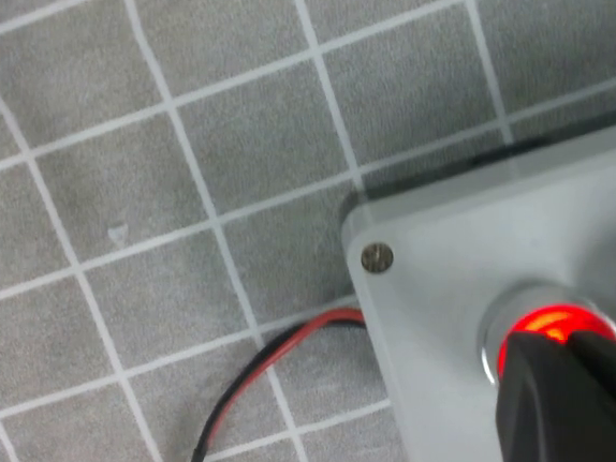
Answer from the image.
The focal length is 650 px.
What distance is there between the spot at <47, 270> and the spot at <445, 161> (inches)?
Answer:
5.2 inches.
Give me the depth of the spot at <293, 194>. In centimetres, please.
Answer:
20.7 centimetres.
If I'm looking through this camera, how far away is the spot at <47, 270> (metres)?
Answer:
0.213 metres.
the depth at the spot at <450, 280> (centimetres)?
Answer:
14.3 centimetres.
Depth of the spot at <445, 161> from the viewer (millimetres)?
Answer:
204 millimetres.
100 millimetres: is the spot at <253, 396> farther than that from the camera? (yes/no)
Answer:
Yes.
